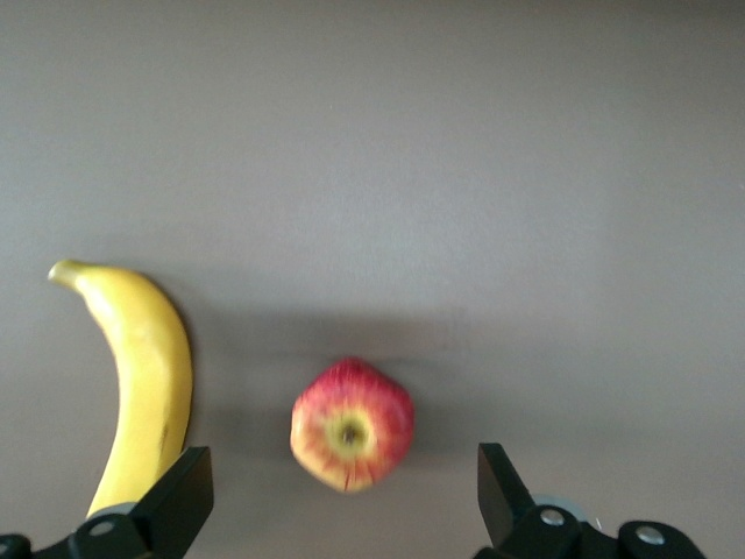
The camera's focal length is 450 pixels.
- Suppose the long curved yellow banana near column 137, row 386 gets bumped rightward in the photo. Does that move it toward the centre?
- Yes
- If this photo is mirrored horizontally, which side of the small round red-and-yellow apple near column 352, row 423 will the long curved yellow banana near column 137, row 386 be on, left or right?
- Right
